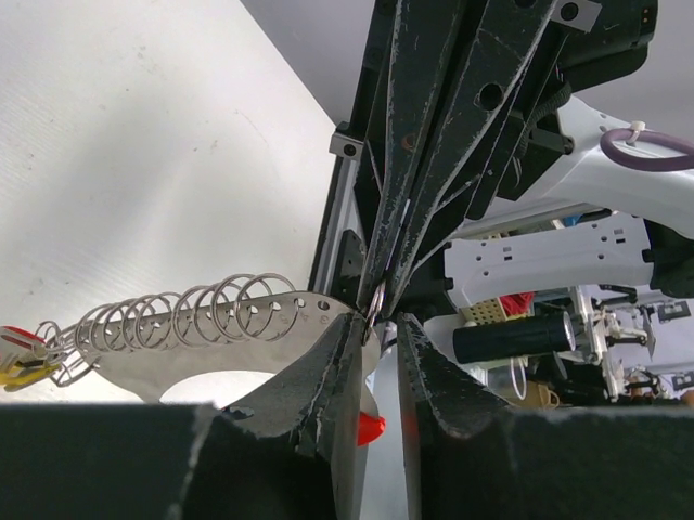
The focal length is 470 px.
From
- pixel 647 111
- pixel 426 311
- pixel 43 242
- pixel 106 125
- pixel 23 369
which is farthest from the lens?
pixel 647 111

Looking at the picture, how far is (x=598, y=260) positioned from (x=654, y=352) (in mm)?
4028

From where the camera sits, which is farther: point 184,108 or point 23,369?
point 184,108

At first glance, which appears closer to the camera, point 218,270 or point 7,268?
point 7,268

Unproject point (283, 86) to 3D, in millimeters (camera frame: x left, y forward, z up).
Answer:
(76, 580, 211)

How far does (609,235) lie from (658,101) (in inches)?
11.64

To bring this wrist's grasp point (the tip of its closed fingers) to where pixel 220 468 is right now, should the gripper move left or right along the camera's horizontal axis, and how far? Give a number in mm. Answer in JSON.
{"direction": "left", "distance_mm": 19}

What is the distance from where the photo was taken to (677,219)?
0.37 metres

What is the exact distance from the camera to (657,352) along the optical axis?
365.8 centimetres

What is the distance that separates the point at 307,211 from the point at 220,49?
192 millimetres

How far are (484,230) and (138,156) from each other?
61.1 centimetres

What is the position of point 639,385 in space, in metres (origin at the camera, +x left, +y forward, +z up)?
(-2.382, 3.628, -1.022)

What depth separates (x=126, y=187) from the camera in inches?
14.45

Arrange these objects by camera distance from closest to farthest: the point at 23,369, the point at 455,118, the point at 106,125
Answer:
the point at 455,118 < the point at 23,369 < the point at 106,125

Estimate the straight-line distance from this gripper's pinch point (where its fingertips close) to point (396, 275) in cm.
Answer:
1.6

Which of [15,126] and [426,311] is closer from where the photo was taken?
[15,126]

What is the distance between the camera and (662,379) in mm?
3669

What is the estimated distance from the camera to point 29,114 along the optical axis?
32.0cm

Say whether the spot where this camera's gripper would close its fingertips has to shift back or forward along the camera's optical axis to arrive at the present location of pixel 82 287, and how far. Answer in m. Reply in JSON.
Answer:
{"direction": "forward", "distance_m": 0.173}

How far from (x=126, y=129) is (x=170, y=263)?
109 mm

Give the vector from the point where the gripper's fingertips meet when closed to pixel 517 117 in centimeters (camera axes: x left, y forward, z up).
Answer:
(-5.7, 3.2, 7.6)

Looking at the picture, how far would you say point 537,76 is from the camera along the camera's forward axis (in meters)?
0.18

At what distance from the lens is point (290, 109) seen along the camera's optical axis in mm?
581

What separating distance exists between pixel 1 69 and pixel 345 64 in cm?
40.2

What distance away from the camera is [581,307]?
2.75 metres

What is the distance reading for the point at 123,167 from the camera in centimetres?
36.9

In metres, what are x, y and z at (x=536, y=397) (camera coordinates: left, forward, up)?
(-1.387, 3.334, -1.005)
